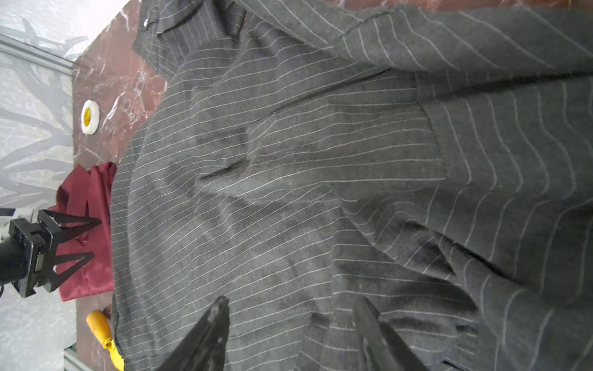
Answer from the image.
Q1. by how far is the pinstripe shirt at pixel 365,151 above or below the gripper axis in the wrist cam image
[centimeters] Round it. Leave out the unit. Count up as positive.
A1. +4

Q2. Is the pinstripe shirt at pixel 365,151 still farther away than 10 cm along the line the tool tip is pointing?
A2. No

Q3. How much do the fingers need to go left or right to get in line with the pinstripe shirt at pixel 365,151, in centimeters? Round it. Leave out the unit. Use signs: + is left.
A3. -6

